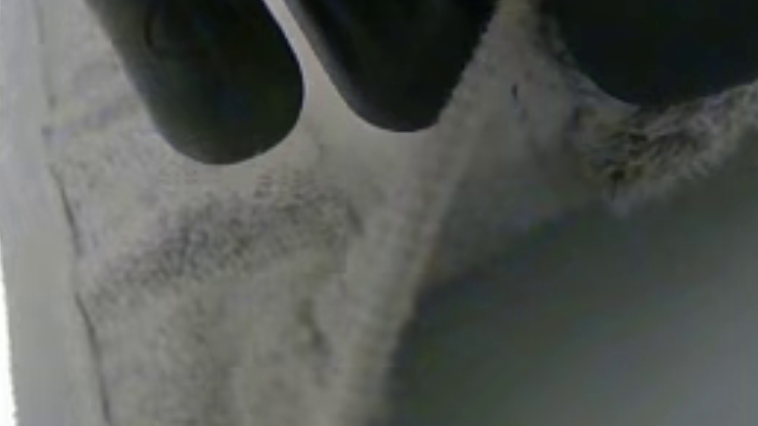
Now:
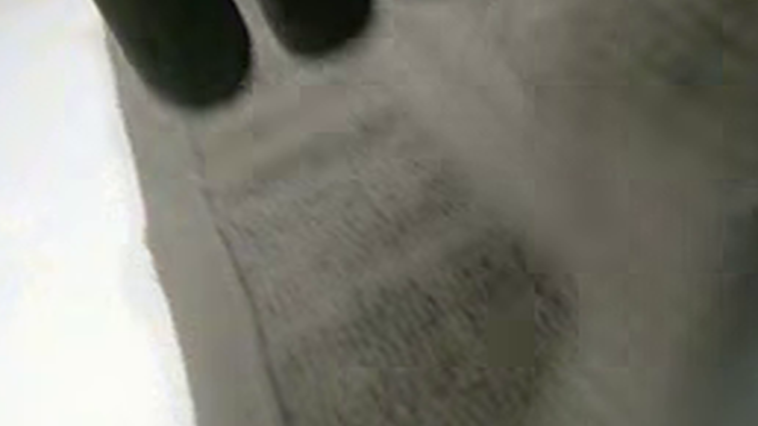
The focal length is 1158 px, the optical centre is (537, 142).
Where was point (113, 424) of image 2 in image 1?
out of view
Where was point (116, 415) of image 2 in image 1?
out of view
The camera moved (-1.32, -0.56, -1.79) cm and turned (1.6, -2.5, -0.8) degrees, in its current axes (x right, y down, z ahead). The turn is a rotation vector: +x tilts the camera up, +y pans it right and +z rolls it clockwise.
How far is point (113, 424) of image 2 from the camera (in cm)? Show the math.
Same point in image 1: out of view, so can't triangulate
Estimated depth ≈ 23.6 cm
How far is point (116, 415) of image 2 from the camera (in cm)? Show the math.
Same point in image 1: out of view, so can't triangulate
Estimated depth ≈ 23.8 cm
